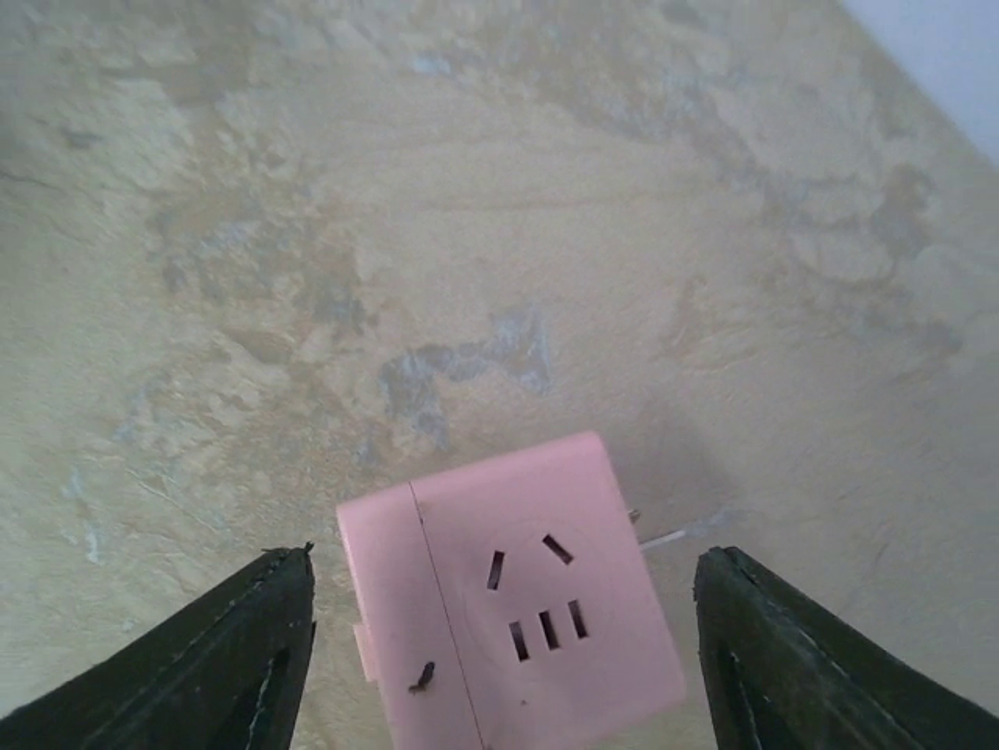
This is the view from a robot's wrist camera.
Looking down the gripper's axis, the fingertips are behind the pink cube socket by 14 mm.
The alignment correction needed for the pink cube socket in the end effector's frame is 1 mm to the right and 27 mm down.
